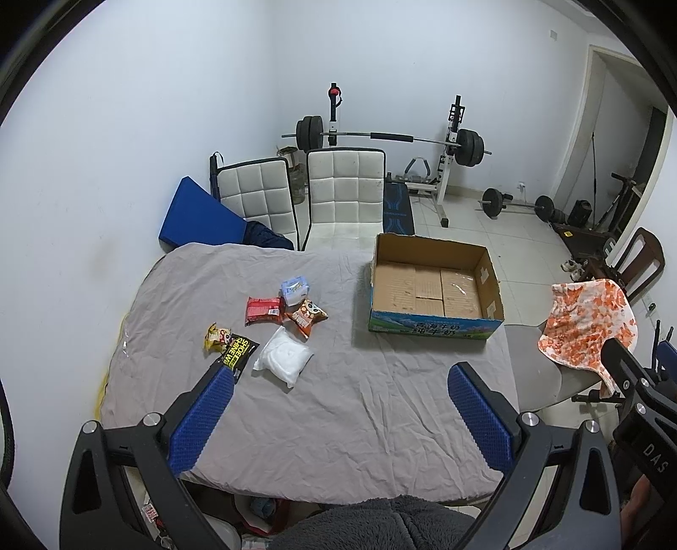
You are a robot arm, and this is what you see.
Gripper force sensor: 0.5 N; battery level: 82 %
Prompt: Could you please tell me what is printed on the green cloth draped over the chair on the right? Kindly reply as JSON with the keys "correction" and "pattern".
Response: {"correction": "The cloth on the right is orange and white, not green.", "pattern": "floral-looking print"}

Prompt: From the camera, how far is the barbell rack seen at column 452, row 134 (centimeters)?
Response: Approximately 169 centimetres.

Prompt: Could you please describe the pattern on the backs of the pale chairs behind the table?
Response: The chair backs have a grid of padded squares.

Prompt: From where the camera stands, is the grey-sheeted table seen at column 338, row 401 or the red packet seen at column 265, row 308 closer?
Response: the grey-sheeted table

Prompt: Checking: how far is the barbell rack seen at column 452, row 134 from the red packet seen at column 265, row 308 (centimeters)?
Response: I'd say 199 centimetres.

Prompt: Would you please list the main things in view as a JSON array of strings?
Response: ["table covered with a sheet", "open cardboard box", "several small packets", "white plastic-looking package", "two chairs behind the table", "blue wedge-shaped cushion", "barbell on a rack", "barbell on the floor", "patterned cloth", "two gripper jaws with blue pads"]

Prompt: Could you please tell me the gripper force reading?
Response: It is 0.5 N.

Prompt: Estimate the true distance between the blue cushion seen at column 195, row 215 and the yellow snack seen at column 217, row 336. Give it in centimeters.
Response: I get 61 centimetres.

